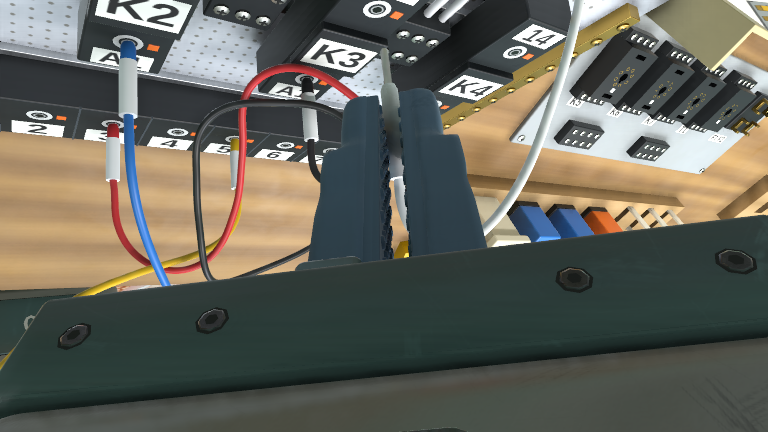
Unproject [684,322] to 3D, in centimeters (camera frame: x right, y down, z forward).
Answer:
(3.6, 1.3, 6.3)

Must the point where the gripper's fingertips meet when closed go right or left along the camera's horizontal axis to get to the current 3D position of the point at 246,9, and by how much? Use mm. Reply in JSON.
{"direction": "left", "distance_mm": 57}

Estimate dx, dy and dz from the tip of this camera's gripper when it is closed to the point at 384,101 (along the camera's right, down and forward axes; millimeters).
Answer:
(-3, -7, 3)

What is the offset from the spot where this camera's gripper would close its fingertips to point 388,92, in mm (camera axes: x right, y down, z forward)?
(-1, -10, 2)

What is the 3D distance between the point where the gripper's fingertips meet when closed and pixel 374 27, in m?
0.068

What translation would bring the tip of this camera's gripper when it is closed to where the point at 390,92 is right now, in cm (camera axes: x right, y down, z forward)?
(-0.1, -1.0, 0.2)

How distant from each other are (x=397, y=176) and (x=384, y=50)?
0.134 ft

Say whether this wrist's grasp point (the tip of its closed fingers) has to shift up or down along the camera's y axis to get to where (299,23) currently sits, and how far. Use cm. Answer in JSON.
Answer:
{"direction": "up", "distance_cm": 5.1}

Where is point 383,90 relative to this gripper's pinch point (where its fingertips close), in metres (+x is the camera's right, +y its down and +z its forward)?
(-0.003, -0.010, 0.003)

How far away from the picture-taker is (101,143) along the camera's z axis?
357 millimetres

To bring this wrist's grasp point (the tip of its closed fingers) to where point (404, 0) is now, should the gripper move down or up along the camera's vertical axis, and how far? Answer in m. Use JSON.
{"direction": "up", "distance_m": 0.051}

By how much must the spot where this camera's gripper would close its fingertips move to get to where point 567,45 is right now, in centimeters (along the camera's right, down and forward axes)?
(6.3, -3.3, 2.9)

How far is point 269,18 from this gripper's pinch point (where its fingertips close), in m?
0.088

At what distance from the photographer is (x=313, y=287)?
7.7cm

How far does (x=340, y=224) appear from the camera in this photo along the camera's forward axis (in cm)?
10.8

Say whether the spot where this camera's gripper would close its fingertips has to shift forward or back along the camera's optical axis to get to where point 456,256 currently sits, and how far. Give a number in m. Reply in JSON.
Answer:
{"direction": "back", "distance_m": 0.084}

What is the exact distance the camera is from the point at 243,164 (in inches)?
9.92

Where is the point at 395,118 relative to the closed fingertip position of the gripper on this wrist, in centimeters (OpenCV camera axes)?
(0.1, -0.1, 0.1)
